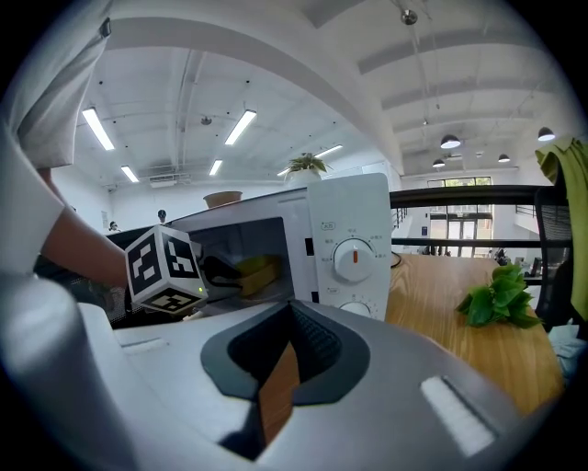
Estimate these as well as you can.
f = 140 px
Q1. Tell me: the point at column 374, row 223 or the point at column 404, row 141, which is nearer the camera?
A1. The point at column 374, row 223.

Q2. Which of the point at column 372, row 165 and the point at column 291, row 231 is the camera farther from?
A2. The point at column 372, row 165.

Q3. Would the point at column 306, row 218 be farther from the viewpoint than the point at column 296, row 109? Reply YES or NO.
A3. NO.

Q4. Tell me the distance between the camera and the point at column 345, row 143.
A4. ~425 cm.

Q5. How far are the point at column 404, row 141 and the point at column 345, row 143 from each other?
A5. ~219 cm.

